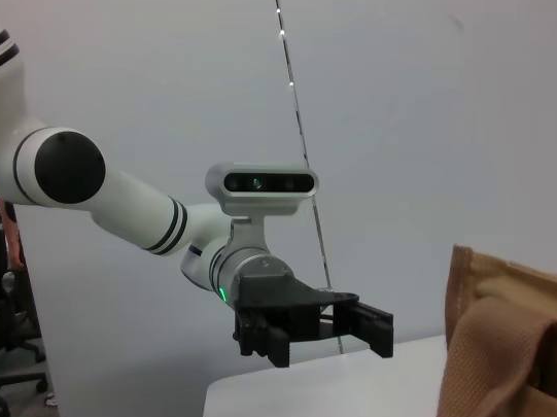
Need depth of the point at column 55, row 240 from the camera.
a: 1.809 metres b: 0.835 metres
b: 0.835 metres
Need depth of the point at column 500, row 178 from the camera.
a: 0.541 metres b: 0.211 metres c: 0.338 metres d: 0.865 metres
d: 0.865 metres
Need depth of the point at column 308, row 241 from the camera.
a: 0.230 metres b: 0.445 metres c: 0.860 metres d: 1.662 metres
c: 0.860 metres
Need depth of the point at column 175, row 402 from the camera.
a: 0.869 metres b: 1.856 metres c: 0.190 metres d: 0.407 metres
a: 0.869 metres
